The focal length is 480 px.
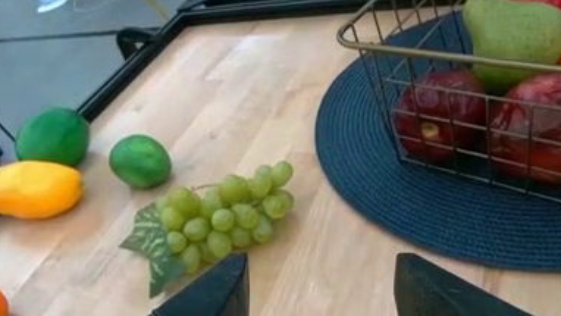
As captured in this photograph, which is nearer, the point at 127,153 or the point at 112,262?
the point at 112,262

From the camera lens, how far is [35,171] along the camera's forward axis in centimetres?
47.4

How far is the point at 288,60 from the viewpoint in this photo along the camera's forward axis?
602 mm

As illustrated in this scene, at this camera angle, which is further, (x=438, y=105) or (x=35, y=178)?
(x=35, y=178)

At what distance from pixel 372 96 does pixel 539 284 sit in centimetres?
25.2

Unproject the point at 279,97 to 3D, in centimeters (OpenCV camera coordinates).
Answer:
(-0.1, -6.7, 54.1)

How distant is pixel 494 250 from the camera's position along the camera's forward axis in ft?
1.039

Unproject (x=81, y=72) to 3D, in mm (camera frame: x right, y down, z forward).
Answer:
(-1241, -527, 2997)

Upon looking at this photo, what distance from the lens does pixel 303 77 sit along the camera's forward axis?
1.840ft

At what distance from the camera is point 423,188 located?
0.375 m

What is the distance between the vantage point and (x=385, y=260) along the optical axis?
0.336m

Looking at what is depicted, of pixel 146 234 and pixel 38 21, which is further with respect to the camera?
pixel 38 21

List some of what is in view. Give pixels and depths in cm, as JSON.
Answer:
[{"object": "yellow mango-like fruit", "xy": [28, 190], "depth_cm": 46.1}]

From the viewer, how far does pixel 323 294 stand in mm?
328

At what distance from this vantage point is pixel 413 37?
1.817 feet

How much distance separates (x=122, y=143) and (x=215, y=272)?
404 mm

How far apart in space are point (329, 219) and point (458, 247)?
0.333 ft

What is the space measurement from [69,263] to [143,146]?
128 millimetres
